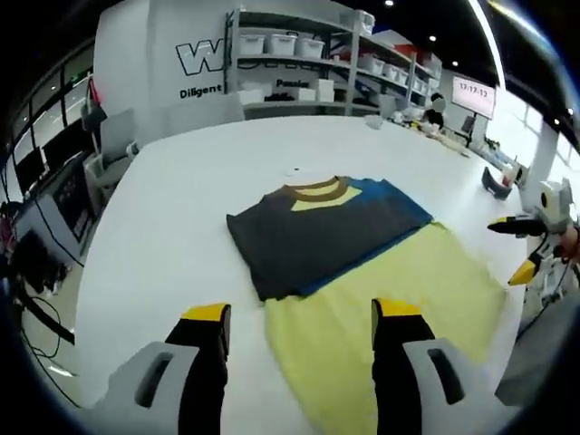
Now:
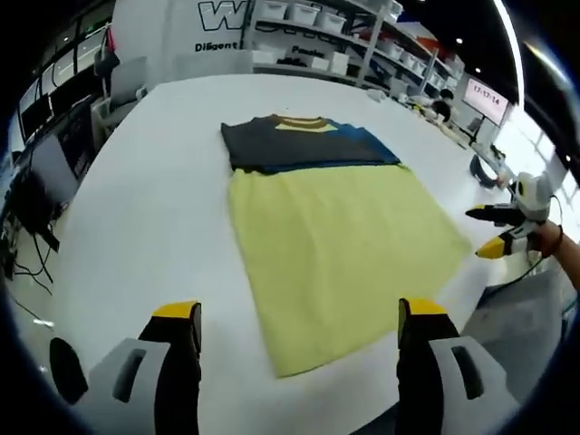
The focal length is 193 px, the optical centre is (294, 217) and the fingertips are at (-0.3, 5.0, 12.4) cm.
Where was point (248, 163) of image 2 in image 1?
[280, 289]
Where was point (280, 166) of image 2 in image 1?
[316, 281]
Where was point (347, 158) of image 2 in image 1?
[384, 239]
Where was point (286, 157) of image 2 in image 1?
[319, 262]
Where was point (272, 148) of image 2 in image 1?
[298, 250]
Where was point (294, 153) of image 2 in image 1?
[326, 253]
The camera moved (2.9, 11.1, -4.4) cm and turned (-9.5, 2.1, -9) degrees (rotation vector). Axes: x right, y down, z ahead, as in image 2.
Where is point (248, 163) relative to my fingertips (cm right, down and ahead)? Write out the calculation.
Match in image 1: (280, 289)
Lens distortion: small
Corrected for the turn = (280, 289) rotated by (9.5, -2.1, 9) degrees = (265, 251)
Shift in y = 251 - 163 = 88 px
Pixels from centre = 251 - 217 = 34 px
Depth = (focal length * move down - pixels from centre * move ahead) / shift = (193 * 11.1 - 34 * (-4.4)) / 88 = (2142.3 - (-149.6)) / 88 = 2291.9 / 88 = 26.0 cm
Right of the camera: about -6.4 cm
Down from the camera: about -7.6 cm
From the fingertips = (right, down, depth) - fingertips = (-6.4, -7.6, 26.0) - (-0.3, 5.0, 12.4) = (-6.1, -12.6, 13.6) cm
Is that point where the fingertips would close? no
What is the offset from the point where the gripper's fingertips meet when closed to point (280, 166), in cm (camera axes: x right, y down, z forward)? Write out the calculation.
Match in image 1: (316, 281)
Lens distortion: small
Corrected for the turn = (316, 281) rotated by (9.5, -2.1, 9) degrees = (301, 249)
Shift in y = 249 - 166 = 83 px
Pixels from centre = 249 - 217 = 32 px
Depth = (focal length * move down - pixels from centre * move ahead) / shift = (193 * 11.1 - 32 * (-4.4)) / 83 = (2142.3 - (-140.8)) / 83 = 2283.1 / 83 = 27.5 cm
Right of the camera: about -2.0 cm
Down from the camera: about -7.5 cm
From the fingertips = (right, down, depth) - fingertips = (-2.0, -7.5, 27.5) - (-0.3, 5.0, 12.4) = (-1.7, -12.5, 15.1) cm
Is that point where the fingertips would close? no
